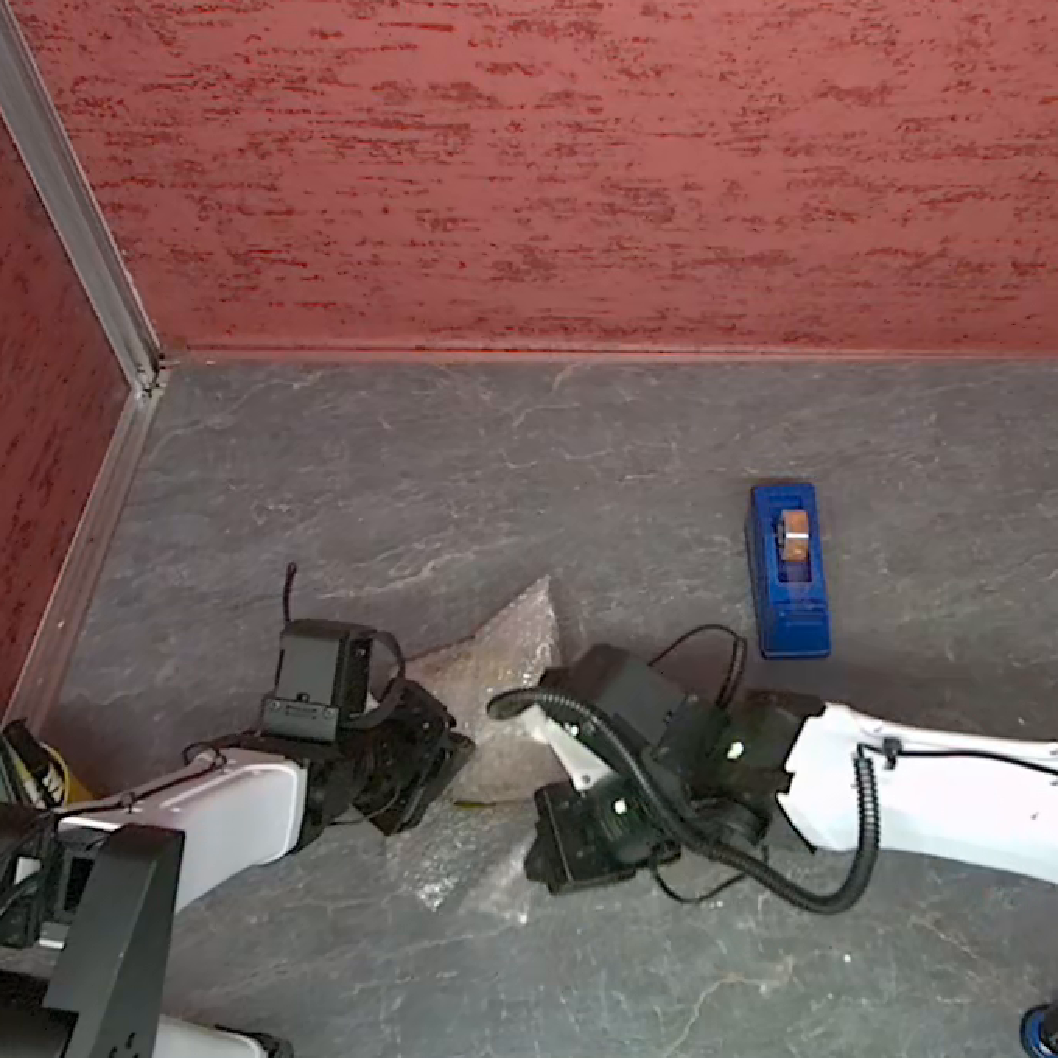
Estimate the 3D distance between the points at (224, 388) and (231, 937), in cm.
58.3
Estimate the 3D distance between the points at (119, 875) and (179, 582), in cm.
62.7
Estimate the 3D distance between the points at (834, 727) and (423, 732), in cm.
36.0
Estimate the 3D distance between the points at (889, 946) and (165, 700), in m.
0.630
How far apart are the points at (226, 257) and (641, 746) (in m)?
0.772
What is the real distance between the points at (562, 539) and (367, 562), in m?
0.185
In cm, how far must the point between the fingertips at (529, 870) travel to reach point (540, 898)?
7.9
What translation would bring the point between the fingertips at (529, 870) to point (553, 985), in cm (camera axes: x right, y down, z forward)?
1.5, 9.4, 2.5
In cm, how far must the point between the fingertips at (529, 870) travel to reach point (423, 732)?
12.7
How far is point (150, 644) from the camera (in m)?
1.015
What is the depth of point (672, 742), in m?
0.654
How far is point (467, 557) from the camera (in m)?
1.072
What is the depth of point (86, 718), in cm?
96.4
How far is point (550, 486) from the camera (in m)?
1.131
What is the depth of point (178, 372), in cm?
123.0
